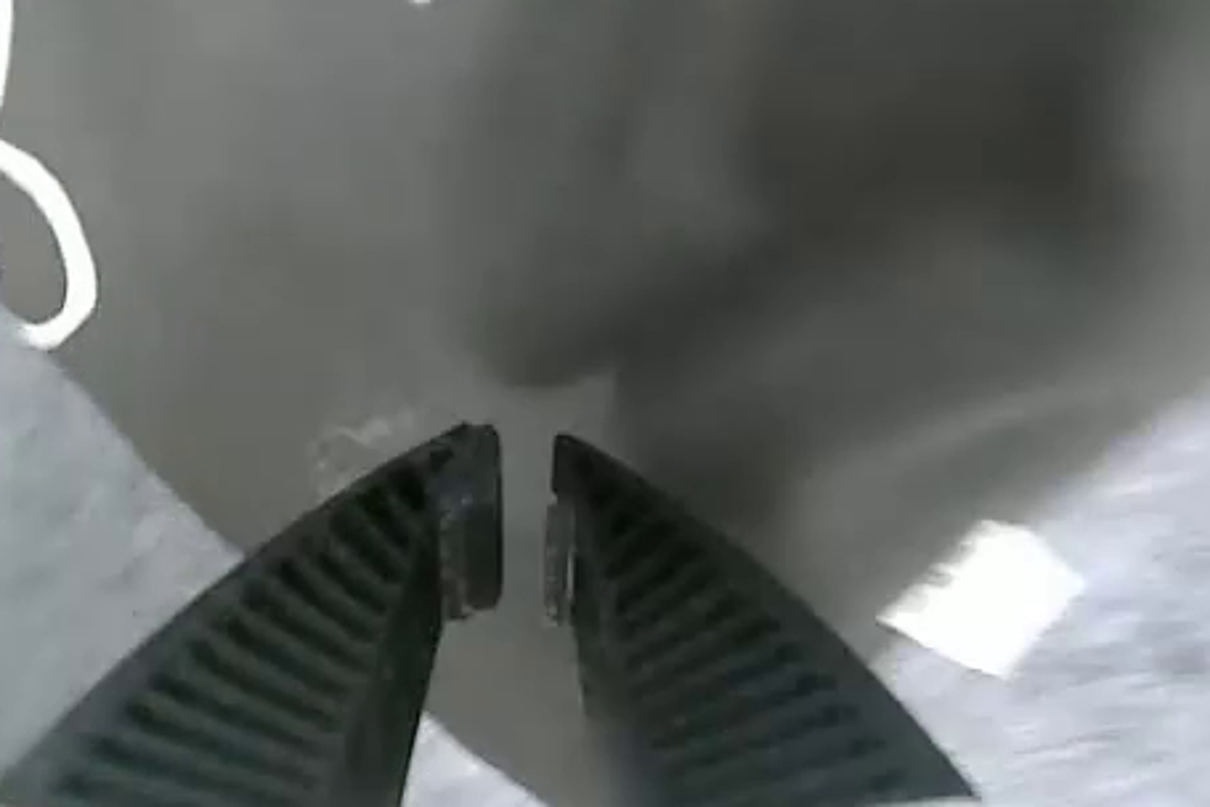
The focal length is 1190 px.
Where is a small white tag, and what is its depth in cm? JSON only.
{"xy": [1001, 590], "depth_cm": 24.7}
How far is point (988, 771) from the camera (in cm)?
26.7
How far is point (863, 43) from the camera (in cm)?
19.5
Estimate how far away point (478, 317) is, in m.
0.206
